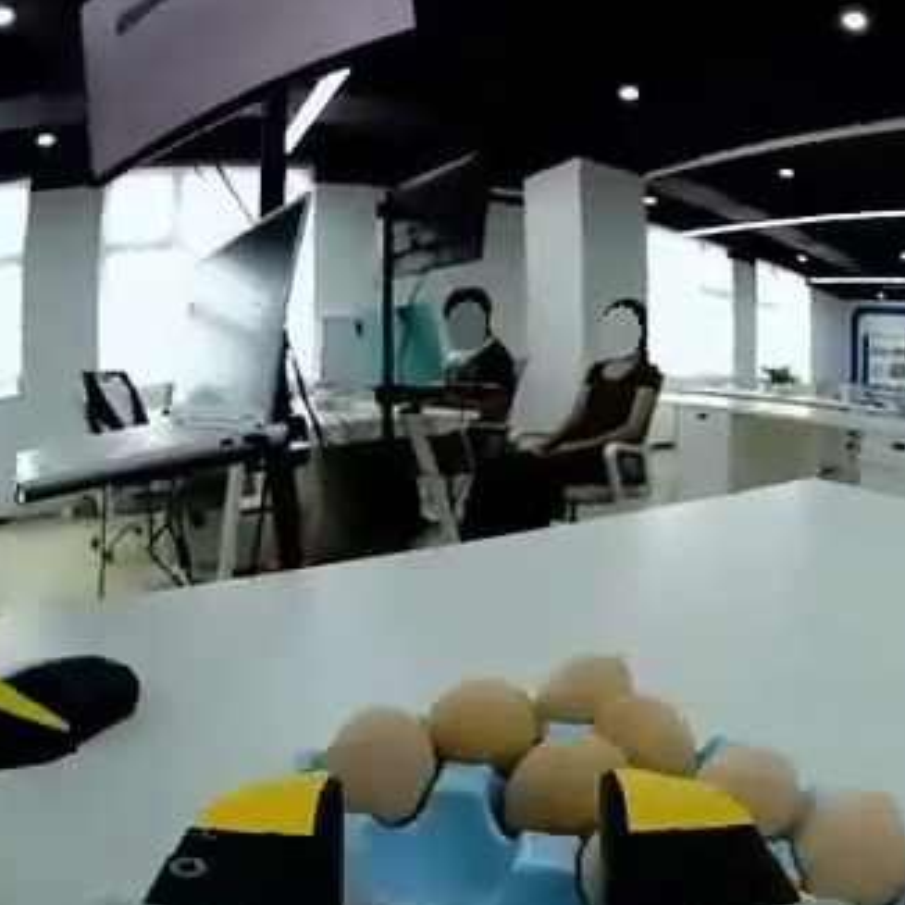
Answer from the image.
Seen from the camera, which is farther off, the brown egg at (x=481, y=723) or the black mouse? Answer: the black mouse
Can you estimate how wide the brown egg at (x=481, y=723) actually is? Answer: 41mm
